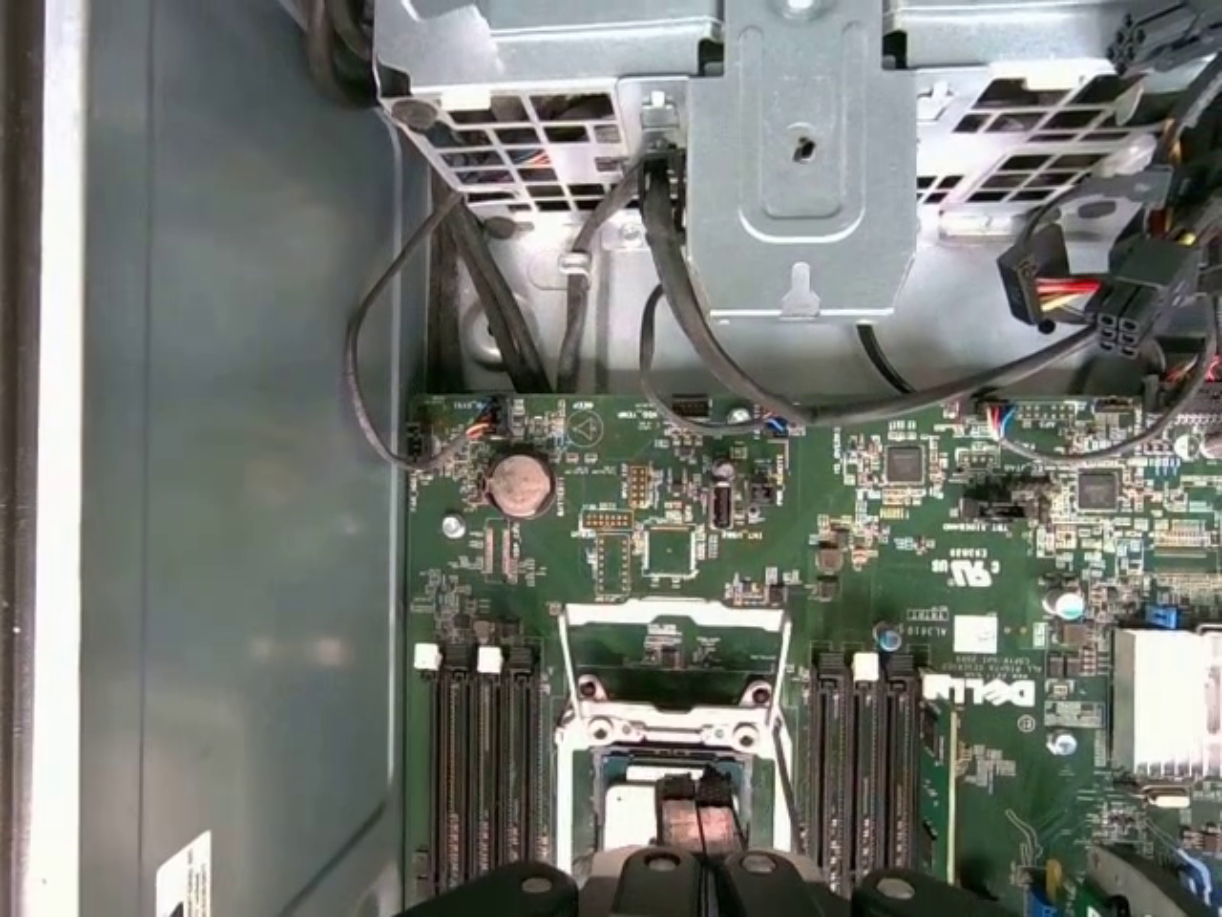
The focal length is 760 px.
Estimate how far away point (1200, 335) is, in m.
0.233
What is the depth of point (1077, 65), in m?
0.158
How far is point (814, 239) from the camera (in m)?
0.160
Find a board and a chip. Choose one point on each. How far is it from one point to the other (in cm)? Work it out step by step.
Board: pixel (867, 530), depth: about 23.8 cm
Chip: pixel (905, 459), depth: about 23.6 cm
Gap across the image: about 2.5 cm
Depth gap = 23.8 - 23.6 = 0.2 cm
Straight-line distance = sqrt(gap across the image^2 + depth gap^2) = sqrt(2.5^2 + 0.2^2) = 2.5 cm
